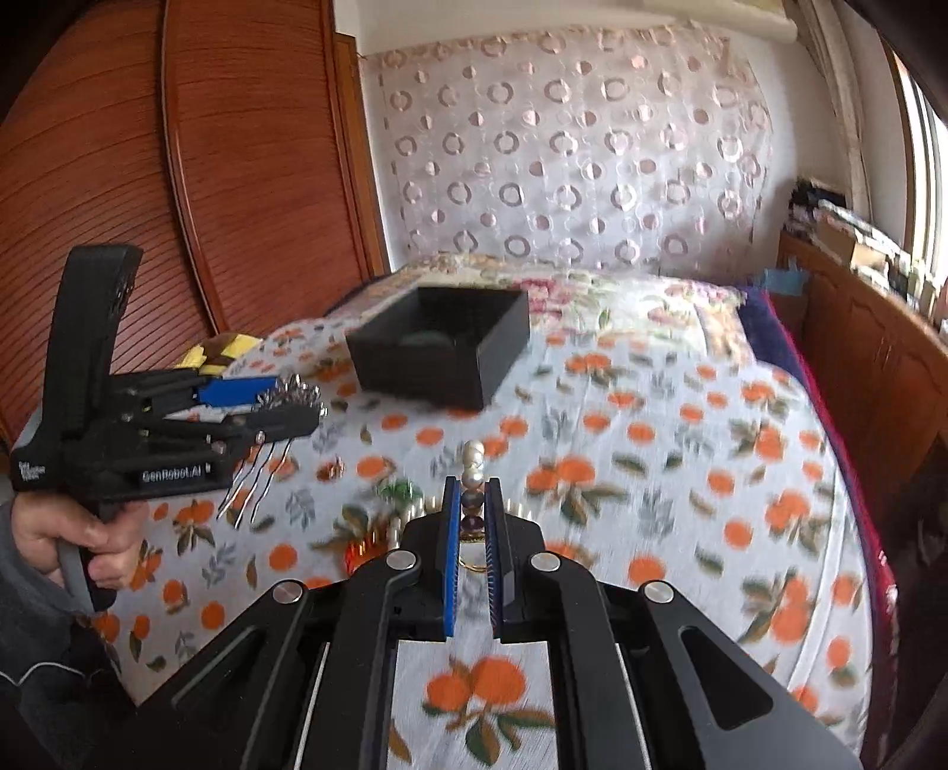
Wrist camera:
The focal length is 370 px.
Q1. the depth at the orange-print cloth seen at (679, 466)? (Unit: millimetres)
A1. The orange-print cloth seen at (679, 466) sits about 216 millimetres away.

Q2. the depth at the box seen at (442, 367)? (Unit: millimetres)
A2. The box seen at (442, 367) sits about 274 millimetres away.

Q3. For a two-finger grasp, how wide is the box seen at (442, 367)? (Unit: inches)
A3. 6 inches wide.

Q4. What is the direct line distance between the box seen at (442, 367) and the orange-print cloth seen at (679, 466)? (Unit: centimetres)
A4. Around 19 centimetres.

